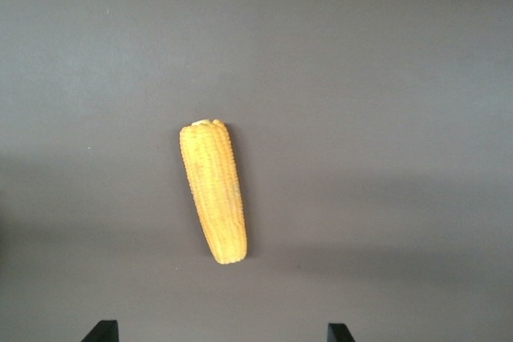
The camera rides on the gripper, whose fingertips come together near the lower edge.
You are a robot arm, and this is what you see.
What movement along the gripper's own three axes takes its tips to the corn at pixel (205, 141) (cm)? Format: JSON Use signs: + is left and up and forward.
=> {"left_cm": 3, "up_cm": 10, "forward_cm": 20}
